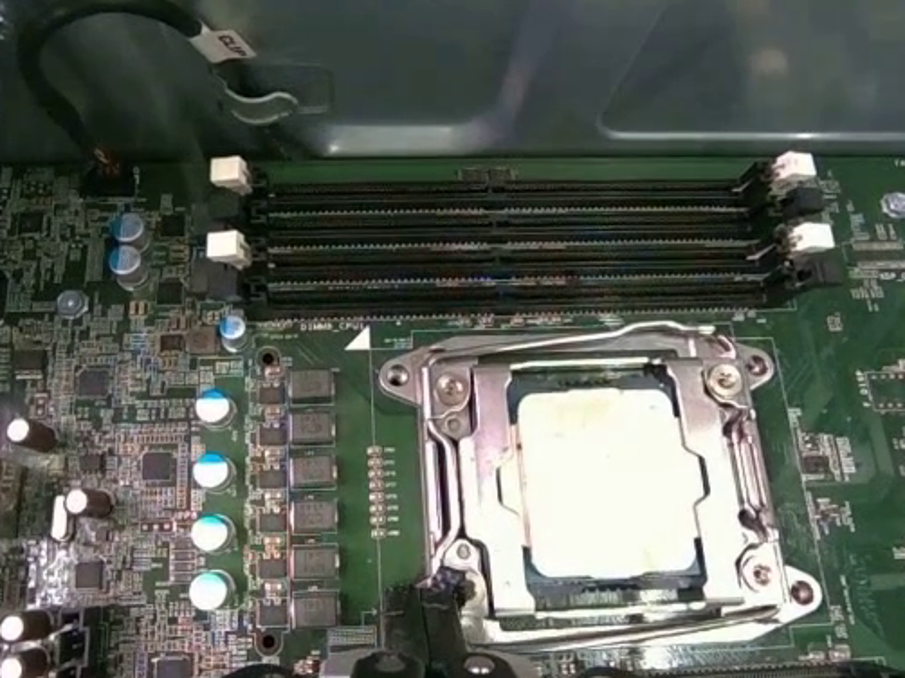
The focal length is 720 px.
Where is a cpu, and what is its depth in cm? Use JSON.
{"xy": [608, 480], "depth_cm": 17.0}
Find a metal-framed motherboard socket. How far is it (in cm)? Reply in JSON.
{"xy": [460, 473], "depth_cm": 17.1}
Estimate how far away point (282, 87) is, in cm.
17.7
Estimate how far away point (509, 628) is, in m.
0.16
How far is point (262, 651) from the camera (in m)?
0.16
